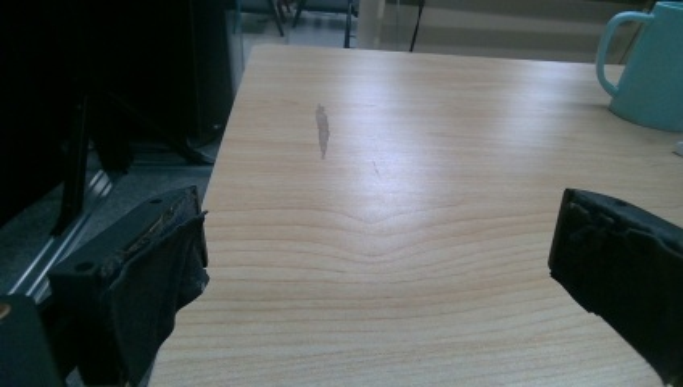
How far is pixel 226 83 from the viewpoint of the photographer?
1.416 m

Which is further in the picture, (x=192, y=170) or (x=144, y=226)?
(x=192, y=170)

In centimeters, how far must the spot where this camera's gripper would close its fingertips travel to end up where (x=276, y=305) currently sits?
6.3

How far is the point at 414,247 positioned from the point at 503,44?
165.5 cm

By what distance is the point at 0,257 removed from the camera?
98.9cm

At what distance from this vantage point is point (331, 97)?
33.2 cm

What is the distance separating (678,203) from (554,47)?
5.325 feet

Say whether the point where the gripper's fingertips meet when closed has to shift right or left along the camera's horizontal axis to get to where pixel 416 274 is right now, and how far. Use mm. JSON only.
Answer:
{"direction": "right", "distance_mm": 26}

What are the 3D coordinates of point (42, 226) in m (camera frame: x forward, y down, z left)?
(1.092, 0.103, 0.942)

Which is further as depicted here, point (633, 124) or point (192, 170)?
point (192, 170)

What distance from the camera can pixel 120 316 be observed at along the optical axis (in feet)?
0.190

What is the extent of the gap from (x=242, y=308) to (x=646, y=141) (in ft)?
1.240

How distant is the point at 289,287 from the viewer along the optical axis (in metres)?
0.154

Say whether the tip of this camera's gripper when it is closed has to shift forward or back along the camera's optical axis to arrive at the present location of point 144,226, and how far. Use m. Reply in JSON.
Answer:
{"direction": "back", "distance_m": 0.046}

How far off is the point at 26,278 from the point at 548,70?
1293mm

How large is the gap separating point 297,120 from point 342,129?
3.9 centimetres

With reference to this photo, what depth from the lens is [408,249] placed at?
0.590 feet

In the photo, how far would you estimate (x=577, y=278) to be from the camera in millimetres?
84

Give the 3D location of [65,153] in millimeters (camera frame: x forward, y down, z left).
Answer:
(1171, -135, 934)

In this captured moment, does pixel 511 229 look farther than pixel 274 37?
No

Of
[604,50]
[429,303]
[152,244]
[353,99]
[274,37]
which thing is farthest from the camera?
[274,37]

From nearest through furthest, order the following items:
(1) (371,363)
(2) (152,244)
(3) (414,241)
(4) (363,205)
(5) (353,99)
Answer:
(2) (152,244)
(1) (371,363)
(3) (414,241)
(4) (363,205)
(5) (353,99)

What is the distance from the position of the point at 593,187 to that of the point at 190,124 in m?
1.362

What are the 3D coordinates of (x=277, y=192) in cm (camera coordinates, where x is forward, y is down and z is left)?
(20.7, -0.1, 3.8)

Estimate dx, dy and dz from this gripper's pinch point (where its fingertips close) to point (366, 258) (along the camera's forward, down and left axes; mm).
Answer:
(59, 25, -3)

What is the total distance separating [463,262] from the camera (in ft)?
0.579

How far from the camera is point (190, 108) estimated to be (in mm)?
1305
